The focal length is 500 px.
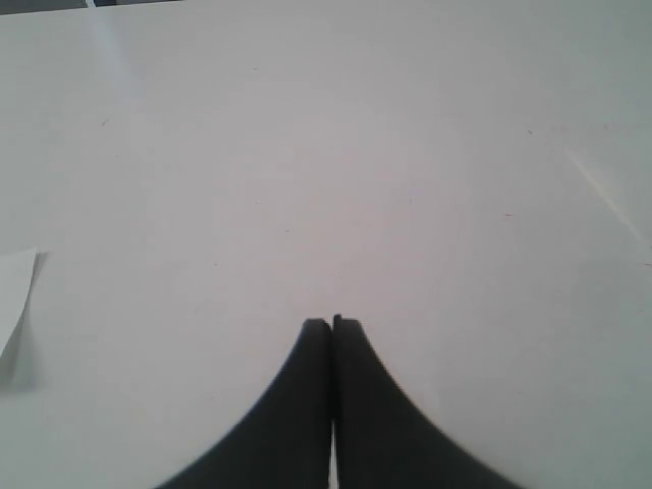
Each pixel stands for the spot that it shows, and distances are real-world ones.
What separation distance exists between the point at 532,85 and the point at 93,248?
1.373 ft

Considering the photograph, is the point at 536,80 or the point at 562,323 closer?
the point at 562,323

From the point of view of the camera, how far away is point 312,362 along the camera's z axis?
0.10 metres

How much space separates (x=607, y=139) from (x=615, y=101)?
0.07 metres

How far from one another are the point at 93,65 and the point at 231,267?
39.8 cm

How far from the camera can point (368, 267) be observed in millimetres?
328

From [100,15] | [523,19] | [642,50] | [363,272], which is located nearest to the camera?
[363,272]

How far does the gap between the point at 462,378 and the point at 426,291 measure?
0.199ft

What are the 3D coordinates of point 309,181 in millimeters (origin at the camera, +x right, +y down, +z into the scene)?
(-12, -32, 402)

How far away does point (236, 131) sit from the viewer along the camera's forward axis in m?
0.47

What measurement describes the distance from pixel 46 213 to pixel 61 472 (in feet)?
0.71

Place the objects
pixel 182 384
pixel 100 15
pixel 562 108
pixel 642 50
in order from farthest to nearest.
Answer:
pixel 100 15, pixel 642 50, pixel 562 108, pixel 182 384

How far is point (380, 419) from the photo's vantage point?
0.249 feet

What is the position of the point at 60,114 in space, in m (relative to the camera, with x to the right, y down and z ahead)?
(-0.266, -0.108, 0.512)

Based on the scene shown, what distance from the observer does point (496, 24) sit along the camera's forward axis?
1.974 feet

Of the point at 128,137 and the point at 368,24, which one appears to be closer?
the point at 128,137

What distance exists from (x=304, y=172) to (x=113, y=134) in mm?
198

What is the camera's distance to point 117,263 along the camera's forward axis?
346mm

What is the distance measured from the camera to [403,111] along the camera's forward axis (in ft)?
1.55

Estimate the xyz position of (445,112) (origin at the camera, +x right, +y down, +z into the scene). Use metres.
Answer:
(0.113, -0.102, 0.467)

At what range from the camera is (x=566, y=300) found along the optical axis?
29.6 cm

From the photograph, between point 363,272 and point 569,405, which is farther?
point 363,272

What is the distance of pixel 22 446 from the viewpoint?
0.841 ft
